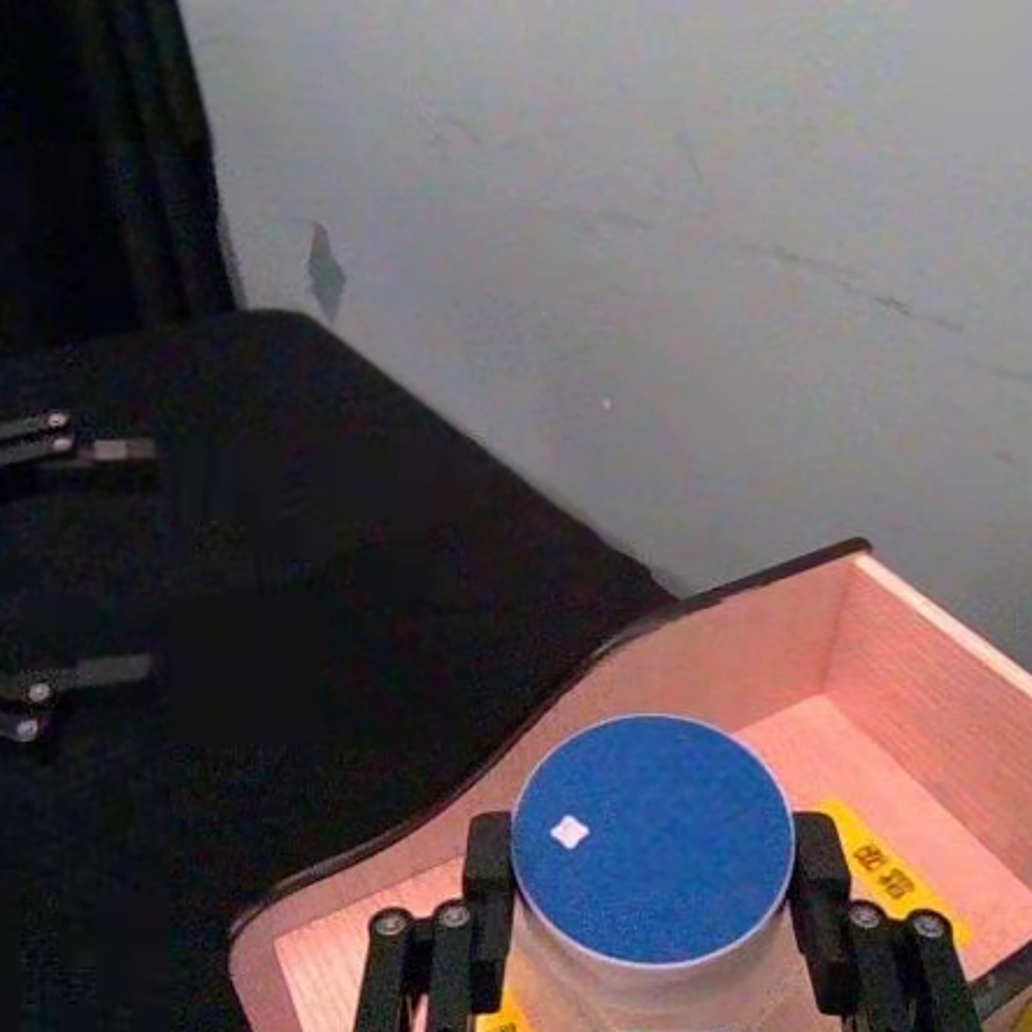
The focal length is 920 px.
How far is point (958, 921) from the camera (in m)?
0.227
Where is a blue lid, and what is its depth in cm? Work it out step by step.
Location: (654, 837)
Edges: (512, 840), (793, 840)
Size in pixels = 793 − 512 = 281 px
Physical size ≈ 4.6 cm
Depth = focal length × physical size ÷ size in pixels = 920 × 4.6 ÷ 281 = 15.1 cm
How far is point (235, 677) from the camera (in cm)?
40.7
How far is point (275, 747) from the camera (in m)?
0.375
